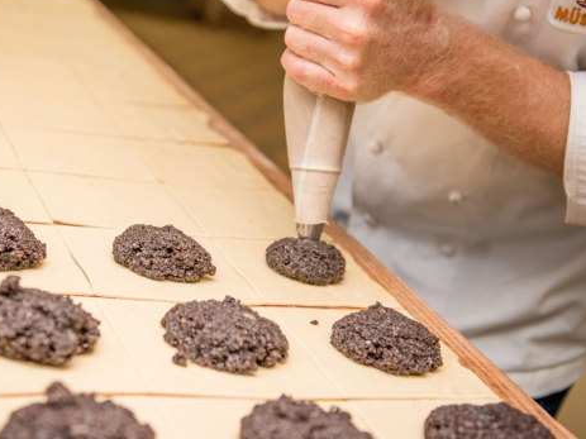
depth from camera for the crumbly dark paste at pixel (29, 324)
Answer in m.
0.721 m
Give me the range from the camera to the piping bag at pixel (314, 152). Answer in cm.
87.7 cm
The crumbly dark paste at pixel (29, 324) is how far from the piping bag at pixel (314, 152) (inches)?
9.7 in
